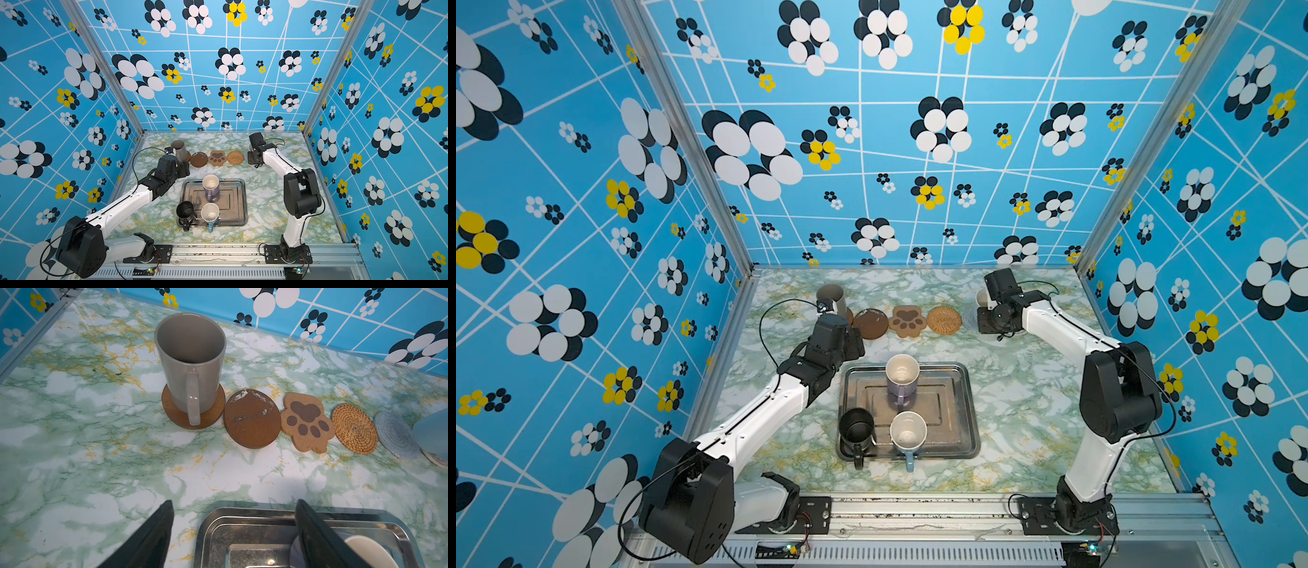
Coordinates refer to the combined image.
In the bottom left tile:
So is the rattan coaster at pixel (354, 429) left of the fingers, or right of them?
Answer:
right
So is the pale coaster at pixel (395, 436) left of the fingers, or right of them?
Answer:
right
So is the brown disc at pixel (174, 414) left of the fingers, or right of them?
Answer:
left
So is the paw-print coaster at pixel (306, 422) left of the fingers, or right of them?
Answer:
right
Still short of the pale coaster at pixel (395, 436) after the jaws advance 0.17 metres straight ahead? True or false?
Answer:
True.
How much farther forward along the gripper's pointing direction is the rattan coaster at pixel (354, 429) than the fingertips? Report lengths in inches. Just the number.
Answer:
8.7
